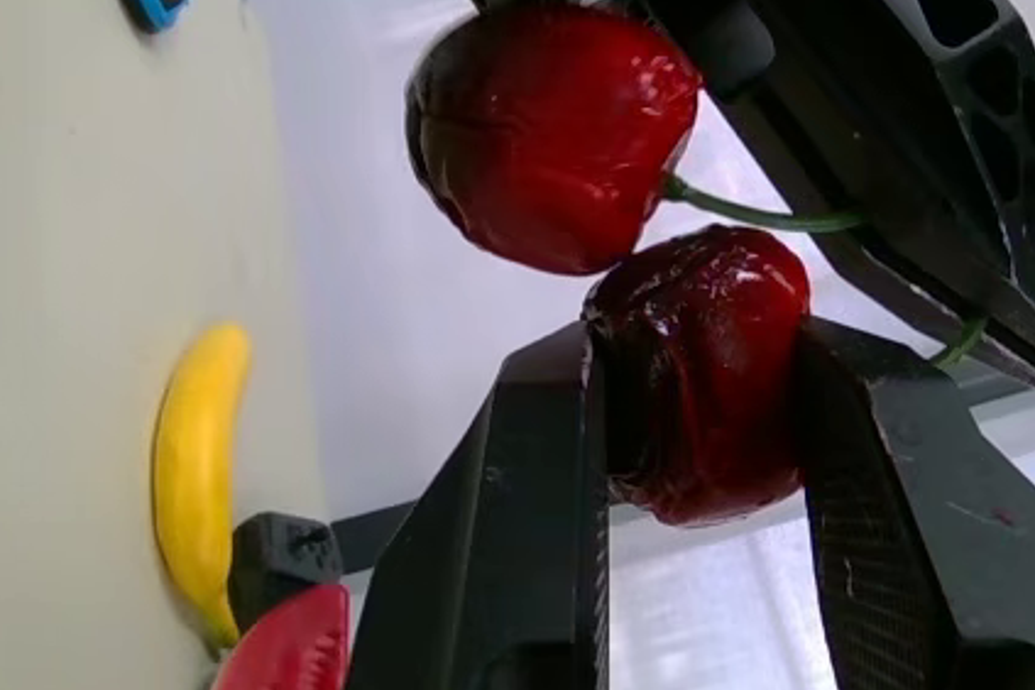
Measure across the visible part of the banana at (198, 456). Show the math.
Actual size ≈ 14.3 cm
Edge pixels: (191, 609), (204, 330)
Size in pixels = √((204 − 191)² + (609 − 330)²) = 279 px
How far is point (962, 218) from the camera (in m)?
0.094
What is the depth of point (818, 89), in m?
0.101
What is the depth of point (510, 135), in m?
0.094
